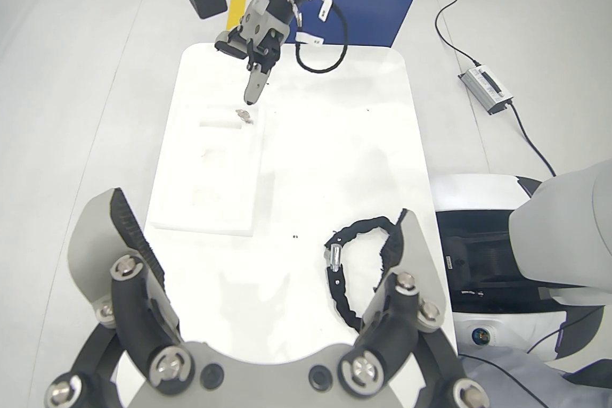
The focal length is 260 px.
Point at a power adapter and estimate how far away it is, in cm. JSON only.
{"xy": [480, 81], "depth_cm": 132.9}
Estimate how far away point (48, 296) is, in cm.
100.6
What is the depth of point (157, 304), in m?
0.082
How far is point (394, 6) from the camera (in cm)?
62.5
